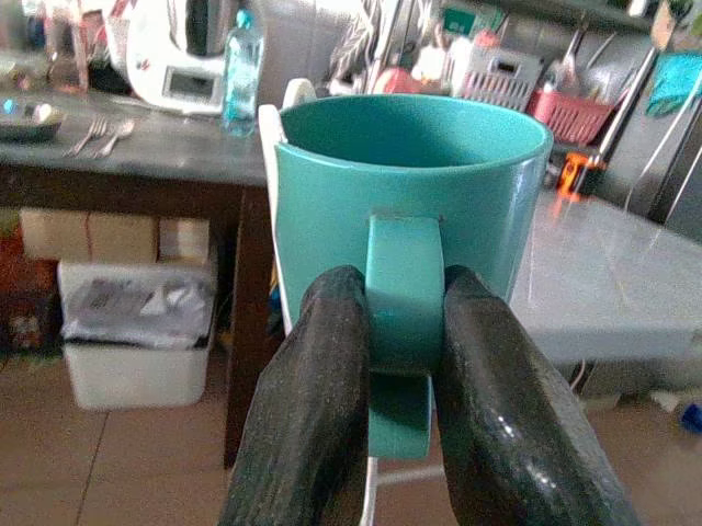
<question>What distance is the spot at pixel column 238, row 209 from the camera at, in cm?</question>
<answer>Depth: 75.5 cm.</answer>
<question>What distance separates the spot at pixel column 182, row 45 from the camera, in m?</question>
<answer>About 1.037 m from the camera.</answer>
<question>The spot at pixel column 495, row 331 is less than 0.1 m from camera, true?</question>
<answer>yep</answer>
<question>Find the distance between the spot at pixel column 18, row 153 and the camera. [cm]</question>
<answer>Roughly 61.0 cm.</answer>
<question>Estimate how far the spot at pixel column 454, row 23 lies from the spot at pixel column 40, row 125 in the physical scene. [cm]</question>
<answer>About 108.8 cm apart.</answer>
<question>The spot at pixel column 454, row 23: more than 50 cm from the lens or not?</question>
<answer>yep</answer>
